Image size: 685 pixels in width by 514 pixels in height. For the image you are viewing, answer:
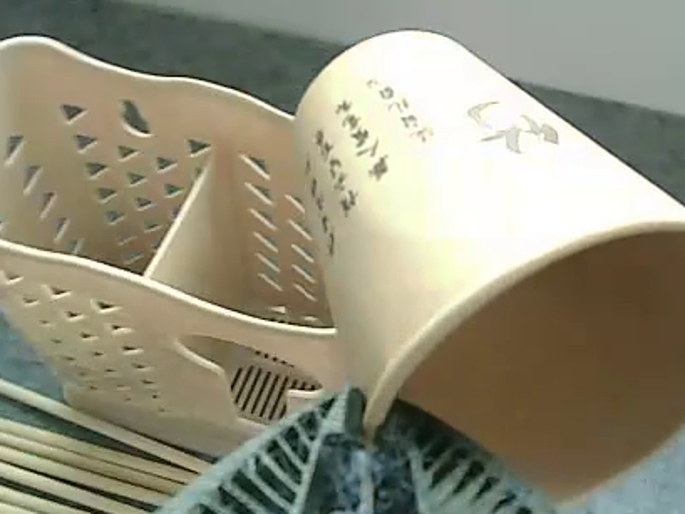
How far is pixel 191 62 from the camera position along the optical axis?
1.564ft

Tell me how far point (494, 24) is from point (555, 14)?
36 millimetres

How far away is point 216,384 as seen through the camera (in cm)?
27.0

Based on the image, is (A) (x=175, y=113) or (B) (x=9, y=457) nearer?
(A) (x=175, y=113)

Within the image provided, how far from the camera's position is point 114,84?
266 mm

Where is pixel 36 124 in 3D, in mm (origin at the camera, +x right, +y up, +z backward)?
(-107, 47, -280)

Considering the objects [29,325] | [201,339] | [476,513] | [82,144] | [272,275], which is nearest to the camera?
[476,513]

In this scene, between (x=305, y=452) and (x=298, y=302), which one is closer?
(x=305, y=452)

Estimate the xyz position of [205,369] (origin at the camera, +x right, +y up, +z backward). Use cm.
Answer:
(-4.6, -3.8, -25.9)

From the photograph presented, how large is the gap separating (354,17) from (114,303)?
29.5 centimetres

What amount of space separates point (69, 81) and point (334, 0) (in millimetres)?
234

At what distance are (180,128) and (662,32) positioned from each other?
295 millimetres

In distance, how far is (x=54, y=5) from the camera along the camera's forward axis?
1.642 feet

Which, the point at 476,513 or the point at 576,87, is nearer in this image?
the point at 476,513

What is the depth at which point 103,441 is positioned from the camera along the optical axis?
34.6 cm

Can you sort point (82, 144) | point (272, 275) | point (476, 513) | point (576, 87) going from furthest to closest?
point (576, 87)
point (272, 275)
point (82, 144)
point (476, 513)

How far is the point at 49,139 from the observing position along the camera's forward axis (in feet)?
0.947

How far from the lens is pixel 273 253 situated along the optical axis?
1.051ft

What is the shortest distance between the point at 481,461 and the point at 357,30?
41.1 centimetres

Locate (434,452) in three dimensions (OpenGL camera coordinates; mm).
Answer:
(13, -28, -108)

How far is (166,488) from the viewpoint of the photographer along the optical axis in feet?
1.084

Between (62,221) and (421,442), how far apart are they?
24.2 centimetres

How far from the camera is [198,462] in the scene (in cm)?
33.5
